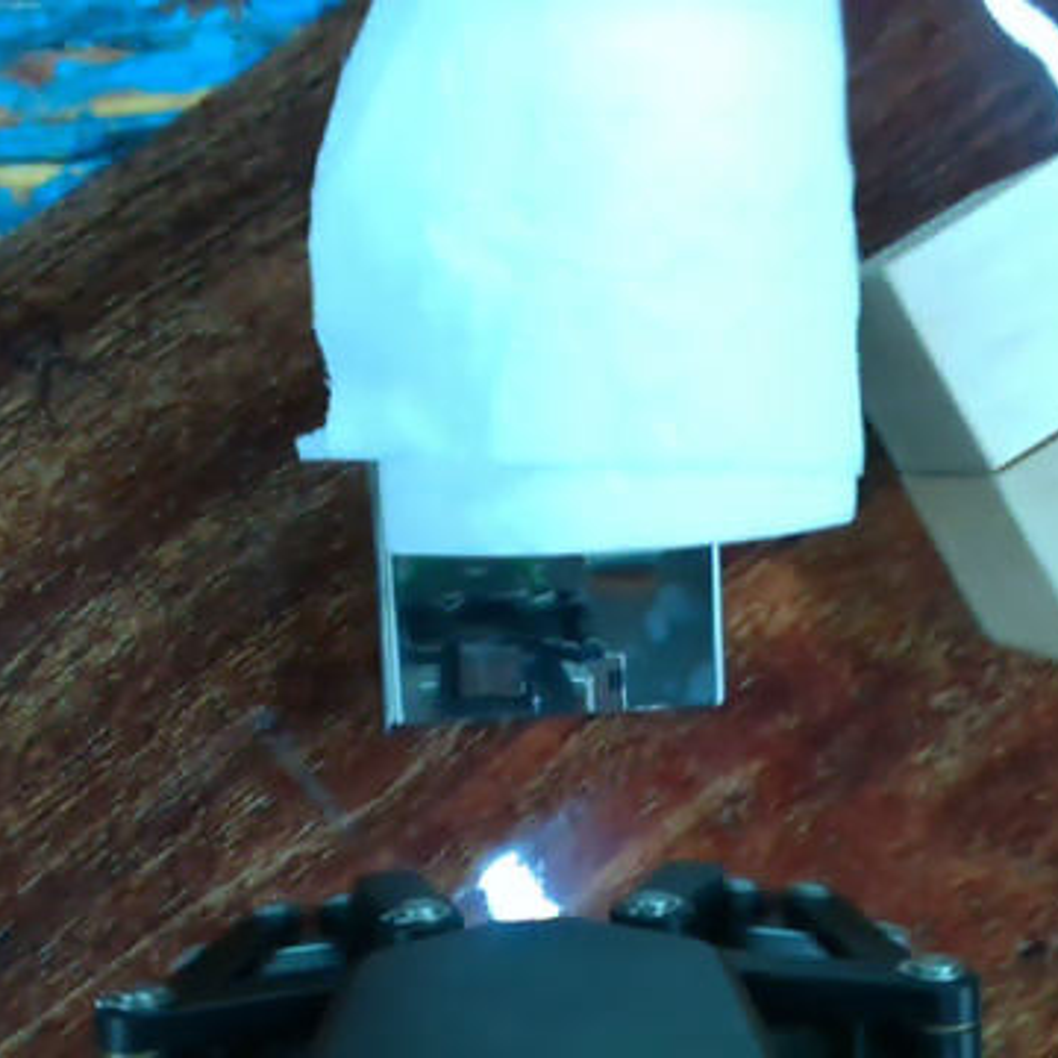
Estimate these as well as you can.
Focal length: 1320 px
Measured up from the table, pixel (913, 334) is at 0.056m.
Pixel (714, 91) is 0.119m above the table.
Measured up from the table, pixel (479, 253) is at 0.111m.
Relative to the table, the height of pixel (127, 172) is 0.000m.
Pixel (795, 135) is 0.112m above the table.
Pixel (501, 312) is 0.112m above the table.
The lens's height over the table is 0.380m.
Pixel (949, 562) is 0.000m above the table.
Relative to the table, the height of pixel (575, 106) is 0.120m.
